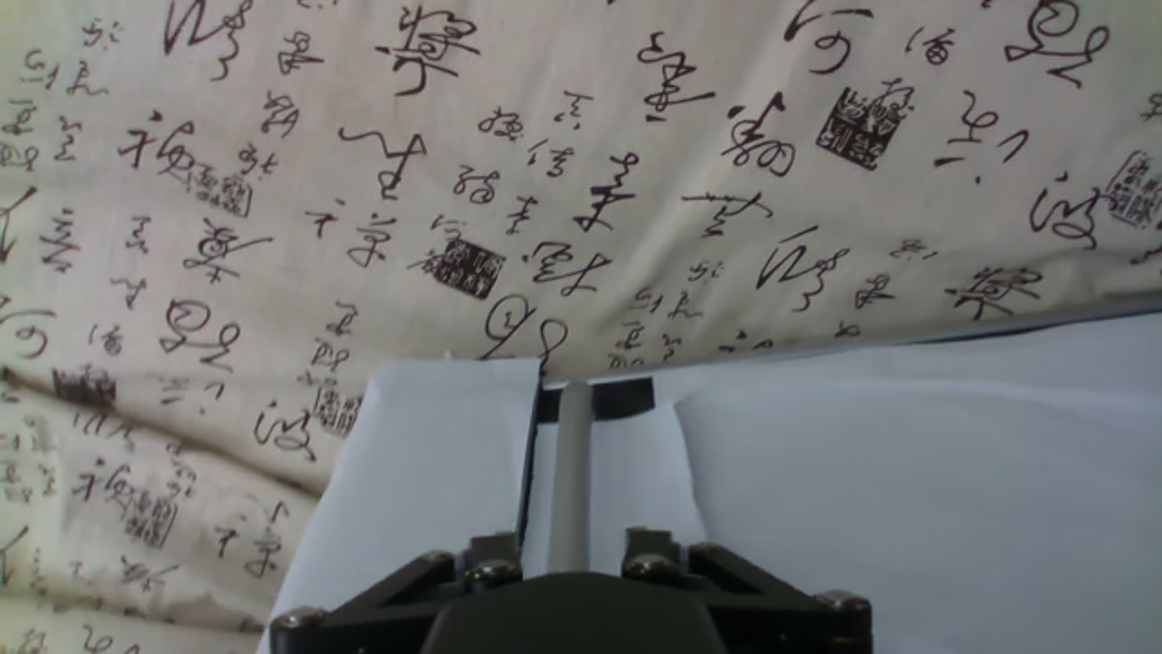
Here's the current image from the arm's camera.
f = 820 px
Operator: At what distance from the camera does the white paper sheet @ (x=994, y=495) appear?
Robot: 31.1 cm
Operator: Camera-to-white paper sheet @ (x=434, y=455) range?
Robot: 35.8 cm
